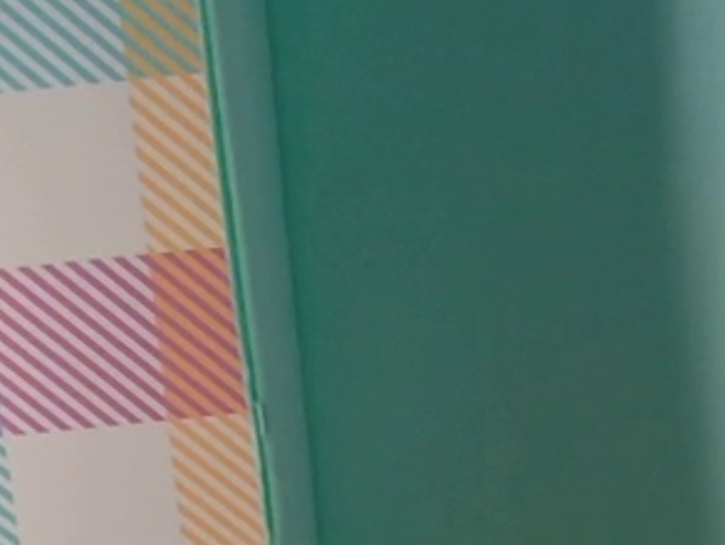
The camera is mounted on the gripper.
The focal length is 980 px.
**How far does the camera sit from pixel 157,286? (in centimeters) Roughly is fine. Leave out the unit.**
51

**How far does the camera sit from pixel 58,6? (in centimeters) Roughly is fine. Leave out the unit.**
50

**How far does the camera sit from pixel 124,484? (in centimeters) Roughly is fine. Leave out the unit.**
51

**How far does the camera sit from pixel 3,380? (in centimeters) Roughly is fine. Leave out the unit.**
50

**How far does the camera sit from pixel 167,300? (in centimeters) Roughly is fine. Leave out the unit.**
51

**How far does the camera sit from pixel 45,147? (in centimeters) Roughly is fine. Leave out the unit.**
50

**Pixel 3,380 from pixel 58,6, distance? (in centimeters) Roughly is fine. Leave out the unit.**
19

